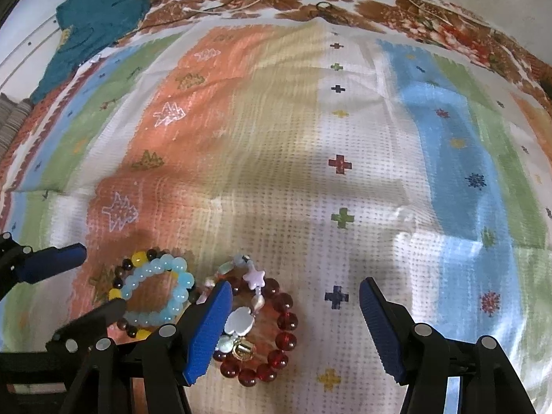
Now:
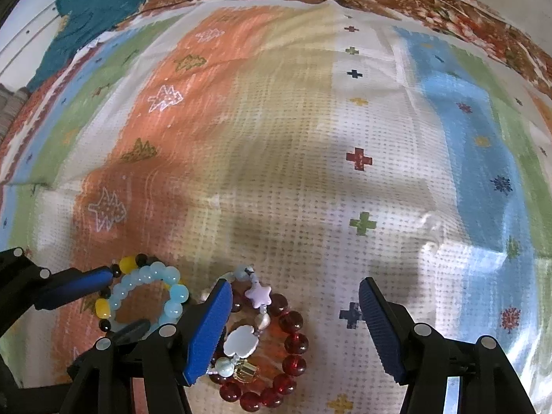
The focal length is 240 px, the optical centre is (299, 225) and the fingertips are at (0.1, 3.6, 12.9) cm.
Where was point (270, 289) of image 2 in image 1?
[264, 273]
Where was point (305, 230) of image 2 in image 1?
[293, 224]
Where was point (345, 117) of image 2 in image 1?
[327, 129]
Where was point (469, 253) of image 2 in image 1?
[442, 241]
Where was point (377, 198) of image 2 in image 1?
[354, 196]
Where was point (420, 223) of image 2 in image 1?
[394, 216]
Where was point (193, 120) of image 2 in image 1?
[197, 133]
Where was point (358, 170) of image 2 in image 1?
[339, 174]
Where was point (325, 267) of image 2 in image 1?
[311, 255]
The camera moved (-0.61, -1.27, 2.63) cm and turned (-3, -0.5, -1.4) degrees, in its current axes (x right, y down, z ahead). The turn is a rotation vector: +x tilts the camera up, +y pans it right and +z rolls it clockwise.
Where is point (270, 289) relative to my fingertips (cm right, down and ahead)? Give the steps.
Match in image 1: (264, 273)
Lens distortion: small
Corrected for the turn = (264, 273) rotated by (3, 0.5, 1.4) degrees = (265, 259)
Parallax in y = 259 − 289 = -30 px
Pixels from centre = 259 − 225 = 34 px
Depth = (focal length × move down − pixels from centre × move ahead) ÷ parallax = (240 × (-1.27) − 34 × 2.63) ÷ (-30) = (-304.8 − 89.42) ÷ (-30) = -394.22 ÷ (-30) = 13.1 cm
Right of the camera = (x − centre x) × depth ÷ focal length = (270 − 299) × 13.1 ÷ 240 = -1.6 cm
Down from the camera = (y − centre y) × depth ÷ focal length = (289 − 225) × 13.1 ÷ 240 = 3.5 cm
Offset = (right, down, depth) − fingertips = (-1.6, 3.5, 13.1) − (0.1, 3.6, 12.9) = (-1.7, -0.1, 0.2) cm
Between the fingers? yes
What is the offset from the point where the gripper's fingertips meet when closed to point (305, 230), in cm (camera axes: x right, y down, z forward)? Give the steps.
Match in image 1: (293, 224)
Lens distortion: small
Corrected for the turn = (293, 224) rotated by (3, 0.5, 1.4) degrees = (295, 211)
Parallax in y = 211 − 230 = -19 px
Pixels from centre = 211 − 225 = -14 px
Depth = (focal length × move down − pixels from centre × move ahead) ÷ parallax = (240 × (-1.27) − (-14) × 2.63) ÷ (-19) = (-304.8 − (-36.82)) ÷ (-19) = -267.98 ÷ (-19) = 14.1 cm
Right of the camera = (x − centre x) × depth ÷ focal length = (305 − 299) × 14.1 ÷ 240 = 0.4 cm
Down from the camera = (y − centre y) × depth ÷ focal length = (230 − 225) × 14.1 ÷ 240 = 0.3 cm
Offset = (right, down, depth) − fingertips = (0.4, 0.3, 14.1) − (0.1, 3.6, 12.9) = (0.3, -3.3, 1.2) cm
Between the fingers? no
